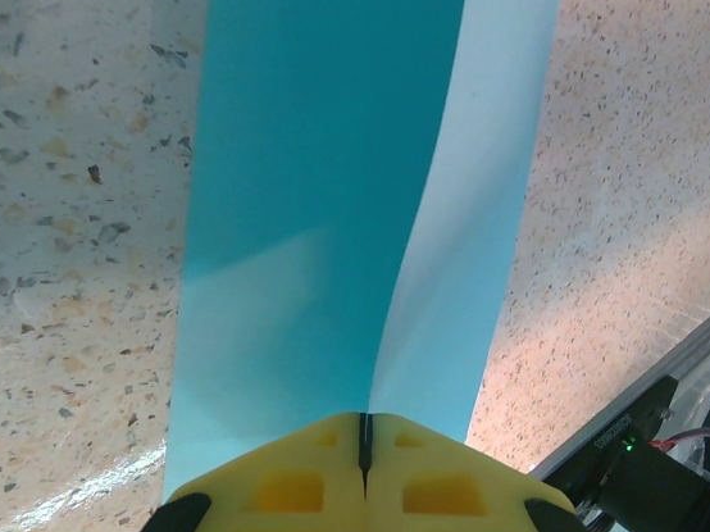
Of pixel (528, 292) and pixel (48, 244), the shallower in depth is pixel (48, 244).
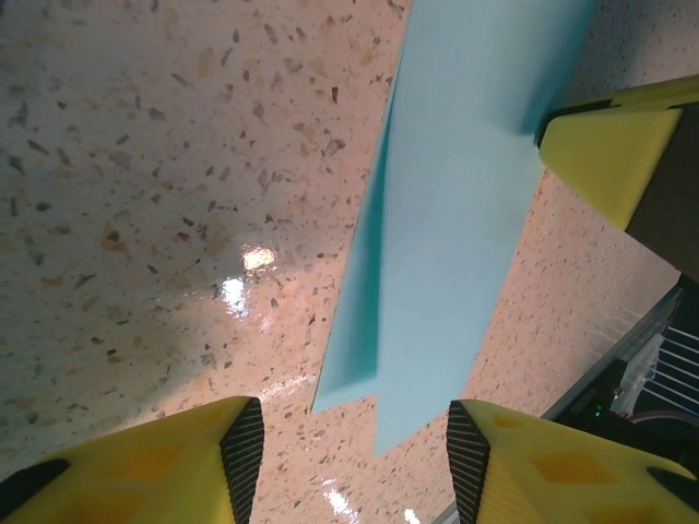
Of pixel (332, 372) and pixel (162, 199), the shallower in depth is pixel (162, 199).
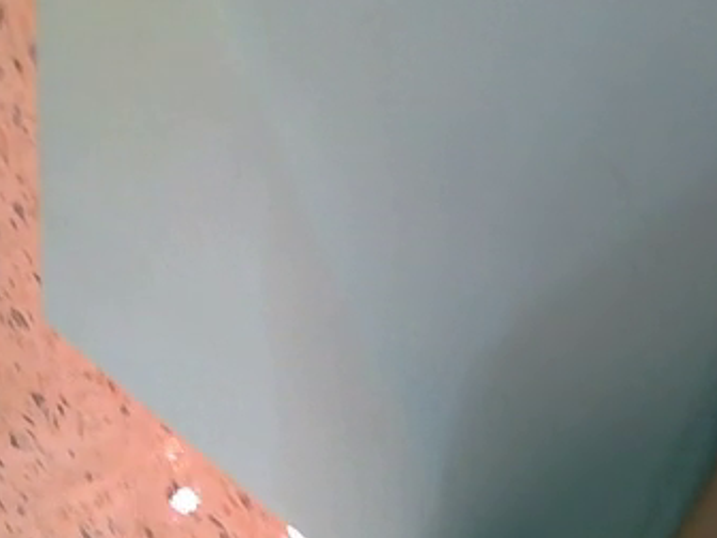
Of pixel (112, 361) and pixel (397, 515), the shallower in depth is pixel (397, 515).
